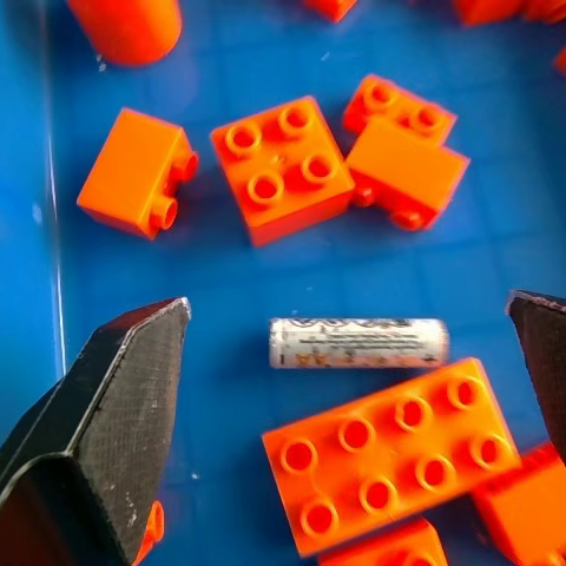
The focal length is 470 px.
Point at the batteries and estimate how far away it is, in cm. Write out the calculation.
Position in the image: (359, 342)
Edges: (269, 343), (448, 343)
Size in the image = 448 - 269 = 179 px
True size ~ 4.7 cm
Distance = focal length * true size / size in the image = 470 * 4.7 / 179 = 12.3 cm
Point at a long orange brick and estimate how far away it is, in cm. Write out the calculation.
Position in the image: (393, 447)
Edges: (281, 497), (501, 413)
Size in the image = sqrt((501 - 281)**2 + (497 - 413)**2) = 235 px
True size ~ 6.0 cm
Distance = focal length * true size / size in the image = 470 * 6.0 / 235 = 12.0 cm
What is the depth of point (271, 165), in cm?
12.7
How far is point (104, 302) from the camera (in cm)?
13.5
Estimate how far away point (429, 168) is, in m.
0.131
